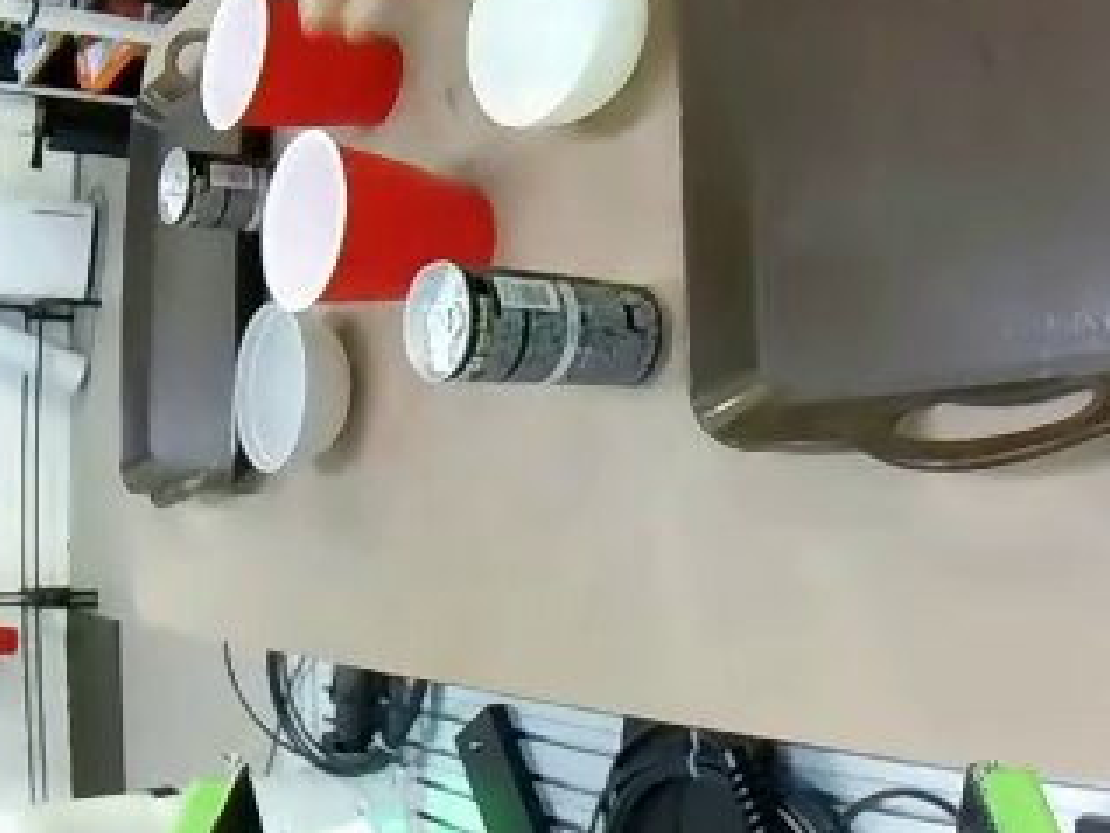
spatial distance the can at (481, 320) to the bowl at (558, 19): 173 mm.
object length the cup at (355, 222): 131 mm.
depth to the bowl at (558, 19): 596 mm.
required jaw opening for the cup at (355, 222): 77 mm.
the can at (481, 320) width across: 48 mm.
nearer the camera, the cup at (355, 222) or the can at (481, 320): The can.
